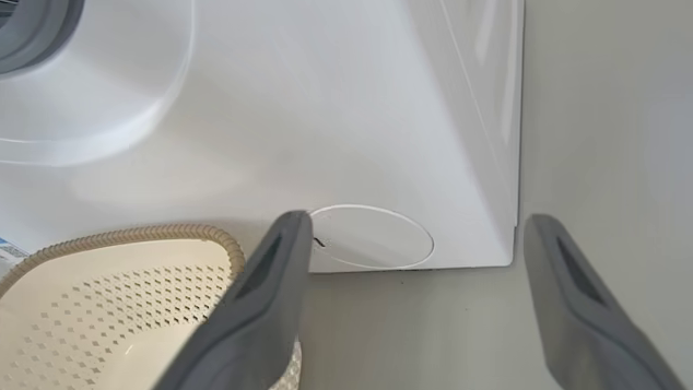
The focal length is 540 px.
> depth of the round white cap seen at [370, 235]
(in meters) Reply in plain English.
The camera is separated from the round white cap seen at [370, 235] by 0.452 meters.
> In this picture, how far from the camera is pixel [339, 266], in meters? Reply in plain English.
The camera sees pixel [339, 266] at a depth of 0.514 meters.
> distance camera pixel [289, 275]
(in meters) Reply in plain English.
From the viewpoint of this photo, pixel [289, 275] is 0.085 meters away.
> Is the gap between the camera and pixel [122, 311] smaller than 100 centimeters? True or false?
true
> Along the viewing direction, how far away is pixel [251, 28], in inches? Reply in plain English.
Looking through the camera, pixel [251, 28] is about 11.0 inches away.
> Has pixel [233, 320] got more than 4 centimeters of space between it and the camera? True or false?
true
